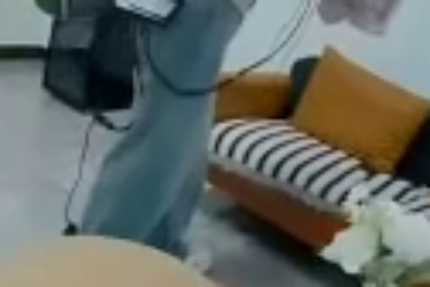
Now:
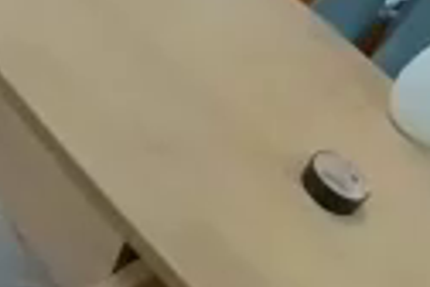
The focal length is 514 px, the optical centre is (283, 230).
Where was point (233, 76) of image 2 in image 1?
out of view
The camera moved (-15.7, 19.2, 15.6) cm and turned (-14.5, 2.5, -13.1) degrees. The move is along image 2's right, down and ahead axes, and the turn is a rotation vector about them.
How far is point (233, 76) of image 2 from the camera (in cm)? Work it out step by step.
Same point in image 1: out of view, so can't triangulate
Depth by eye ≈ 47.5 cm
